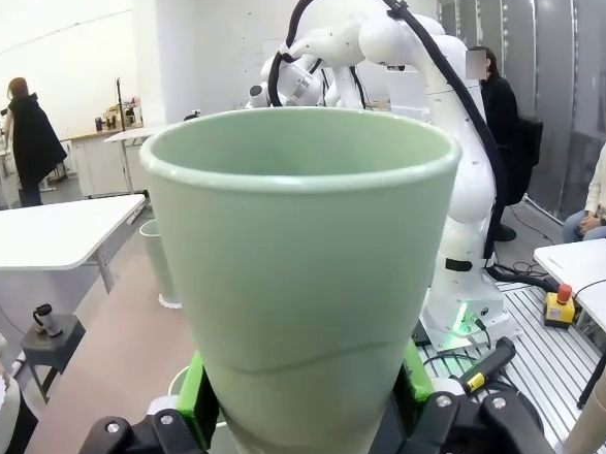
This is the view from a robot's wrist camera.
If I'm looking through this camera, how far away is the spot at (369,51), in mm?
659 millimetres
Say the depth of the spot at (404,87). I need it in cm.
230.6 centimetres
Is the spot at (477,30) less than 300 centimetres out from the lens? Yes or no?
no
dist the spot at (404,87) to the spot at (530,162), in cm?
114.1 centimetres
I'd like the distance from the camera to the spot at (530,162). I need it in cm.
244.0 centimetres
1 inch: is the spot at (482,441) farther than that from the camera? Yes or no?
yes
